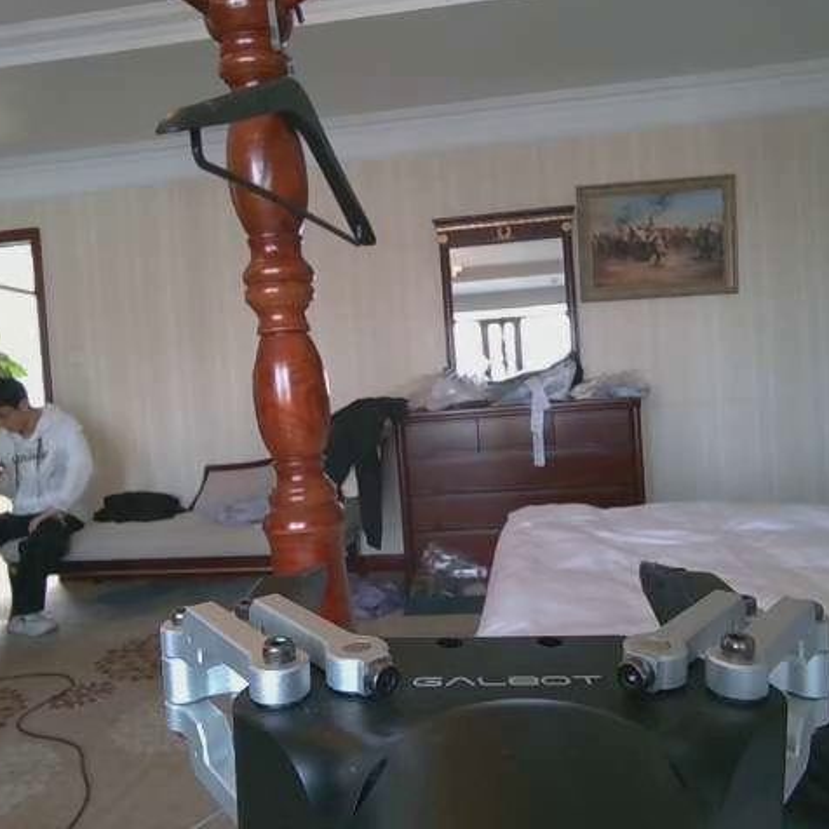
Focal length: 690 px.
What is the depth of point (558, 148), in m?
3.673
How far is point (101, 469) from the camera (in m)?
4.055
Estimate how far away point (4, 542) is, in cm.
323.9
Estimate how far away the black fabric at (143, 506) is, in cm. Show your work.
Physical span ≈ 41.4 cm
Edge pixels: (103, 506), (180, 506)
Span in pixels = 180 - 103 = 77 px
Distance = focal length × physical span / span in pixels = 690 × 41.4 / 77 = 371.0 cm
